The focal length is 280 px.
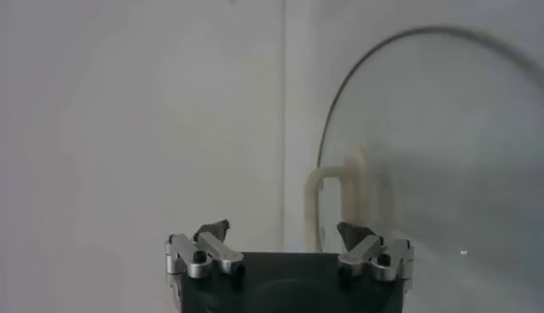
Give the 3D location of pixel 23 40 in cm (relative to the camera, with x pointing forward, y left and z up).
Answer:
(47.5, 42.9, 20.1)

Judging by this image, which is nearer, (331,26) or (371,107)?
(371,107)

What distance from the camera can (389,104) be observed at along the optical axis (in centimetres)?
23.1

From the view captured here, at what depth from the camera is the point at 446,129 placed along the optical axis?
17.8 cm

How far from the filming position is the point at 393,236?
231mm

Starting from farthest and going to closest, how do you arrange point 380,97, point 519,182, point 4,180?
1. point 4,180
2. point 380,97
3. point 519,182

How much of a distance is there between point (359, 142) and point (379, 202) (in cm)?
6.1

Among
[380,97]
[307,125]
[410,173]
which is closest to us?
[410,173]

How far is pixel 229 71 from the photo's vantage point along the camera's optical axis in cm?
52.4

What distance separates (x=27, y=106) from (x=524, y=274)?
2.184ft

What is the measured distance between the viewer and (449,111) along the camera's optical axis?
17.6cm

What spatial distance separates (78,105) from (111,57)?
103 millimetres

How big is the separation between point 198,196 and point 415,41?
1.427 ft

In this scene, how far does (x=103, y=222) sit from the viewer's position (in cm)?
50.4

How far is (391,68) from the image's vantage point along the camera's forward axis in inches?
8.93

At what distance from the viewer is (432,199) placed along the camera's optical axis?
19.2cm

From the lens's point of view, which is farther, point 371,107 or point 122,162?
point 122,162

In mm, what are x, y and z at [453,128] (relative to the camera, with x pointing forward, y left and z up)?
(173, -113, 19)

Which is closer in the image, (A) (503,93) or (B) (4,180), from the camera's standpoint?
(A) (503,93)

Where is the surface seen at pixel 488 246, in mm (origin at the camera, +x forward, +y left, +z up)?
(156, -121, -50)

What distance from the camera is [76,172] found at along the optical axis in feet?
1.623

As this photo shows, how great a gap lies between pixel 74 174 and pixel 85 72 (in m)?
0.182

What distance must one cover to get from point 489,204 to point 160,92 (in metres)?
0.504
